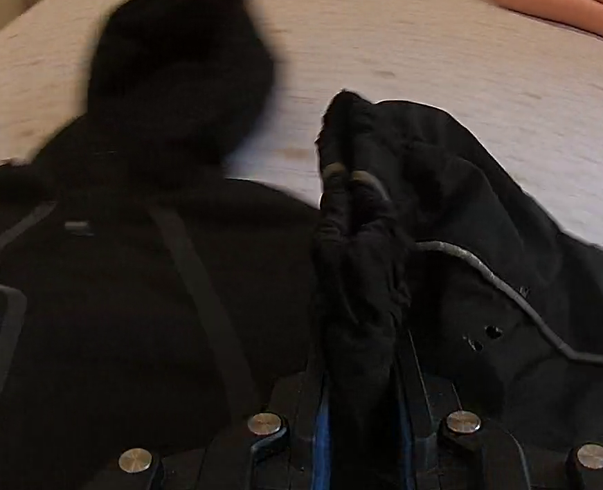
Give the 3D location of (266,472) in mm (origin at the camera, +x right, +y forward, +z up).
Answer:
(-7, 68, -41)

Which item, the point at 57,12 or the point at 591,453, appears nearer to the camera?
the point at 591,453

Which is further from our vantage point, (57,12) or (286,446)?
(57,12)

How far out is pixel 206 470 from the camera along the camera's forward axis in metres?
0.065

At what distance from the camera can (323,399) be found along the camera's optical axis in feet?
0.287

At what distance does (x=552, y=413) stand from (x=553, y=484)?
84mm

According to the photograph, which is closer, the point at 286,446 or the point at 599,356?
the point at 286,446

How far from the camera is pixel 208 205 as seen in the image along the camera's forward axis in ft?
1.149

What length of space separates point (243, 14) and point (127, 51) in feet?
0.484

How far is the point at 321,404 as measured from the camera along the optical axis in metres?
0.085

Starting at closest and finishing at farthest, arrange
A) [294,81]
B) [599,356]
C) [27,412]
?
[599,356] → [27,412] → [294,81]

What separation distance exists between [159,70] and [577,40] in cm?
93.1

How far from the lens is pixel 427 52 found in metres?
0.622

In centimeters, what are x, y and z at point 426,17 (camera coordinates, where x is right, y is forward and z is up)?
(23.6, 72.8, 45.2)

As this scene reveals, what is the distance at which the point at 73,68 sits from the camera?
1.841 ft

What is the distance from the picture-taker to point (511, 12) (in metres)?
0.833

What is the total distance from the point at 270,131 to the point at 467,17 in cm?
59.9

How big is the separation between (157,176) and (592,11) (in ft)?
3.569

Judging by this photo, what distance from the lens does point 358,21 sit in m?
0.683

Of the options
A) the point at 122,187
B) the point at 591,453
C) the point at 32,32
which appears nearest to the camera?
the point at 591,453

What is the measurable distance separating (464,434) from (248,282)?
25.2cm

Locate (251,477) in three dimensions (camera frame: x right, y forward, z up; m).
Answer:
(-0.010, 0.065, -0.040)

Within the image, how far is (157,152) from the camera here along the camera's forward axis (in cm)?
36.5
